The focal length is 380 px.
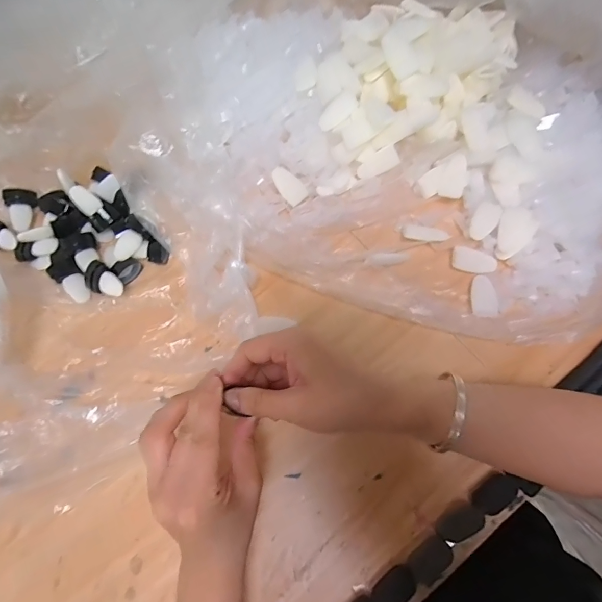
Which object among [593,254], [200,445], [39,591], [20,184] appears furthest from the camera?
[20,184]

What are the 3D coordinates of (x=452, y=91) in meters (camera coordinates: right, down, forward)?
(0.157, -0.219, 0.405)

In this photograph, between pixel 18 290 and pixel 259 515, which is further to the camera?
pixel 18 290

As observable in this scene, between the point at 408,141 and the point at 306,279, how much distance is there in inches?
7.25

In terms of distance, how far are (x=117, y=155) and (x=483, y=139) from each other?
370 millimetres

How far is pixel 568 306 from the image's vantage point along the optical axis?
0.37 metres

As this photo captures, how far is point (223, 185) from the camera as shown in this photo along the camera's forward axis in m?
0.39

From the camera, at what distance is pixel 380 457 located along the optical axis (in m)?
0.34

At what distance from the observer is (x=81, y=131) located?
1.241 ft

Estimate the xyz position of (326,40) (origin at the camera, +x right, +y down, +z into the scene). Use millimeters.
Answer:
(29, -307, 454)

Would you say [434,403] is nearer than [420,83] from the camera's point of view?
Yes

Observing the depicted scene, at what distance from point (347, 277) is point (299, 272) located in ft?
0.17

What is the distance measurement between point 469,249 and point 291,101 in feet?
0.84

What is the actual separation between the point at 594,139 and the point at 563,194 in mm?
67

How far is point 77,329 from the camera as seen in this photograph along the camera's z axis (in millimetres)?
380

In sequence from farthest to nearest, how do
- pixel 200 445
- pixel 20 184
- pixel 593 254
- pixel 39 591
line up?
pixel 20 184 > pixel 593 254 > pixel 39 591 > pixel 200 445

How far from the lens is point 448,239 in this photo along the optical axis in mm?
408

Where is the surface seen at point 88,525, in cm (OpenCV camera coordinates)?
(-18.9, 20.0, 32.4)

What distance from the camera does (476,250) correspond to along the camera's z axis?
0.39 m

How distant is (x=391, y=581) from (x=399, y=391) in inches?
6.95

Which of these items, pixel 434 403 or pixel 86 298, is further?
pixel 86 298

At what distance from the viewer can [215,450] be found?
0.23 meters

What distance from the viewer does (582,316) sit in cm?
36.2
